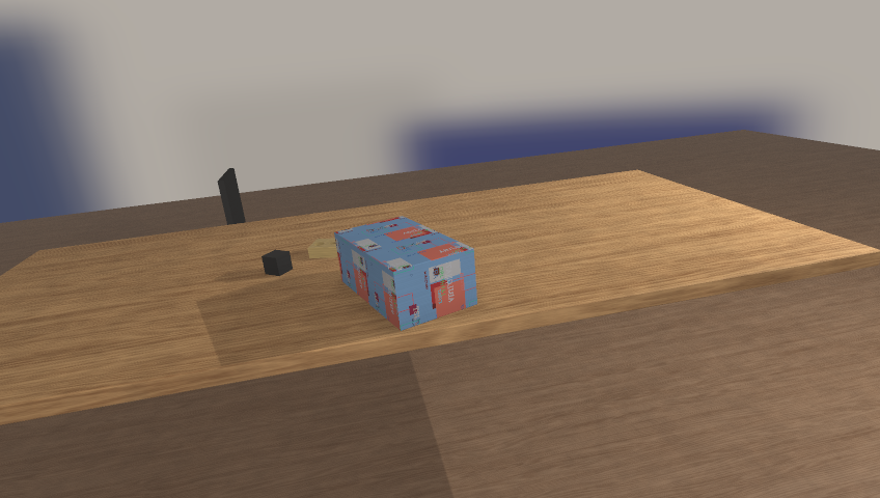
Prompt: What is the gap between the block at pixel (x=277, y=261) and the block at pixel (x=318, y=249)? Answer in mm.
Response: 60

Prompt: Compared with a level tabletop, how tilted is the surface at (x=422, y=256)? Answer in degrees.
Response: 1

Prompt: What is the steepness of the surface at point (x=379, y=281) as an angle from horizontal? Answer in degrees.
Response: 90

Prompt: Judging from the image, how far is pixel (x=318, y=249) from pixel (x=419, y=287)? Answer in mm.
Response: 409

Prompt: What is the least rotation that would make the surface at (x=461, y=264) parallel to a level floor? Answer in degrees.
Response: 90

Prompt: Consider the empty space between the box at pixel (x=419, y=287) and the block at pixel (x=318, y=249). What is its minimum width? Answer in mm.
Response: 129

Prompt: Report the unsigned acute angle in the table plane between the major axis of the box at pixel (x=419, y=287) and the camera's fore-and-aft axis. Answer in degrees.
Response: 29

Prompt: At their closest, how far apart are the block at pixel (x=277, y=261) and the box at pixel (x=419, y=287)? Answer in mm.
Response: 142

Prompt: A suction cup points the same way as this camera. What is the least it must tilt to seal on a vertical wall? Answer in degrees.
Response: 20

